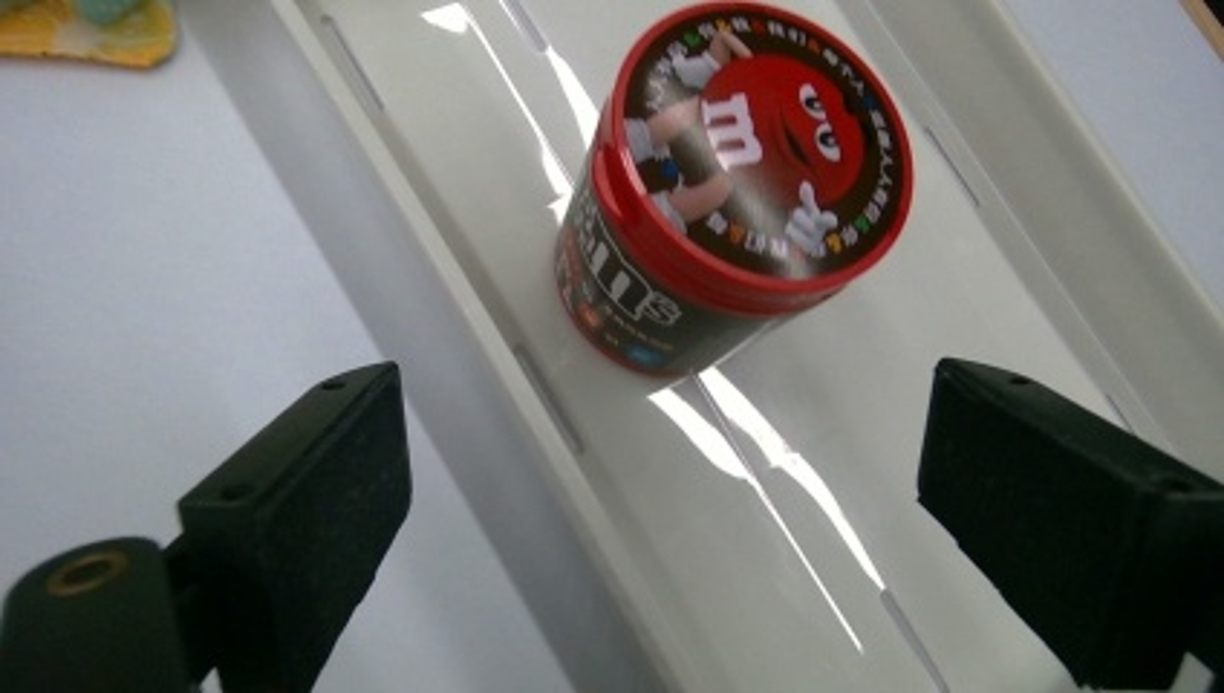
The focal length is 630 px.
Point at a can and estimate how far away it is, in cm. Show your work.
Location: (737, 209)
Opposite edges: (634, 47), (793, 312)
Apparent size = √((793 − 634)² + (312 − 47)²) = 309 px
Actual size ≈ 5.9 cm
Distance from the camera = focal length × actual size ÷ apparent size = 630 × 5.9 ÷ 309 = 12.0 cm
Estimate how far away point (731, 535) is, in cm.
18.0
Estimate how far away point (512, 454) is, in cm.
17.2
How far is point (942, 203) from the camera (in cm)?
22.7
